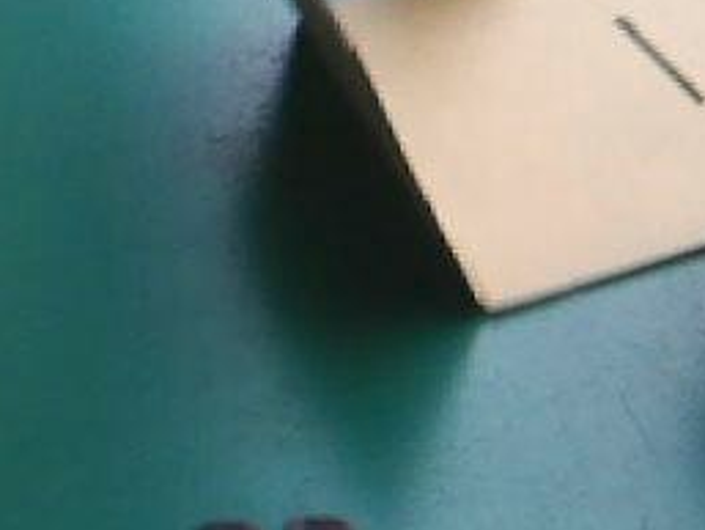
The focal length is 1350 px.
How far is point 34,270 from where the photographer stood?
419 millimetres

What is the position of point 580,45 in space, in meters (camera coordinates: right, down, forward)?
(0.081, -0.078, 0.490)

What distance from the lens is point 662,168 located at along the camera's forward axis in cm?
43.1

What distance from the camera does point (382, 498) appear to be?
341mm

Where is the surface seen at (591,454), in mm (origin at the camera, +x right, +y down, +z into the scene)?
(60, 48, 347)

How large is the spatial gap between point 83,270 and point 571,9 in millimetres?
211

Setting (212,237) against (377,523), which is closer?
(377,523)

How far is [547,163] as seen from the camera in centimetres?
43.9

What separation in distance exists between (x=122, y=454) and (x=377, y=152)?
145mm

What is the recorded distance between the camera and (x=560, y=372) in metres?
0.37

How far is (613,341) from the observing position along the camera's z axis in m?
0.38

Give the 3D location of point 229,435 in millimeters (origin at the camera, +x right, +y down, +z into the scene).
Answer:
(-33, 45, 360)

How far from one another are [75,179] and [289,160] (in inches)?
2.86

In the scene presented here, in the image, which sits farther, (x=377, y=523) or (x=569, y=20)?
(x=569, y=20)

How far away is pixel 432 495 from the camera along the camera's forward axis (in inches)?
13.40

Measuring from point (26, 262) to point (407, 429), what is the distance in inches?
5.54

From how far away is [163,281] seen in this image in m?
0.41

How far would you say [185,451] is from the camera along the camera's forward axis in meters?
0.36

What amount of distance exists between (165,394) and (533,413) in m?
0.10

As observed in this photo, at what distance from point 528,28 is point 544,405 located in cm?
18.7
